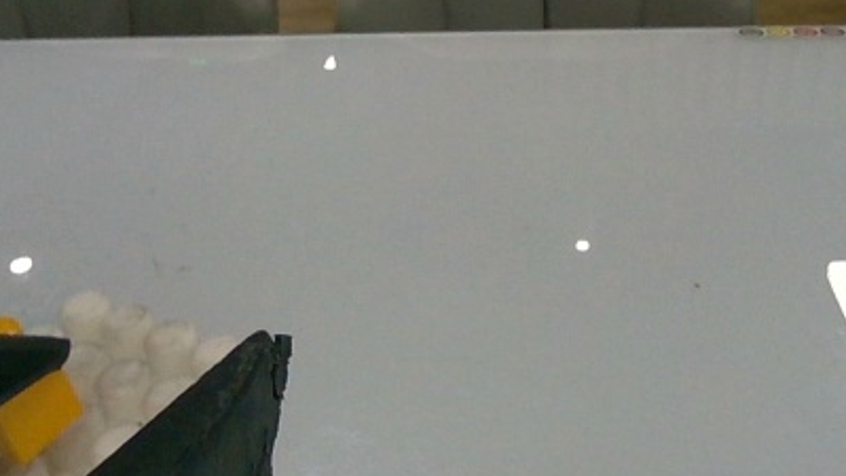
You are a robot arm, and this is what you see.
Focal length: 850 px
With 40cm more along my pointing direction, would I still be short of the yellow block located at x=30, y=411? Answer: No.
In the gripper frame, how far must I translate up or down so I'm aligned with the yellow block located at x=30, y=411? Answer: 20.8cm down.
Relative to the hand, does the yellow block located at x=30, y=411 fall on the left or right? Answer: Left.
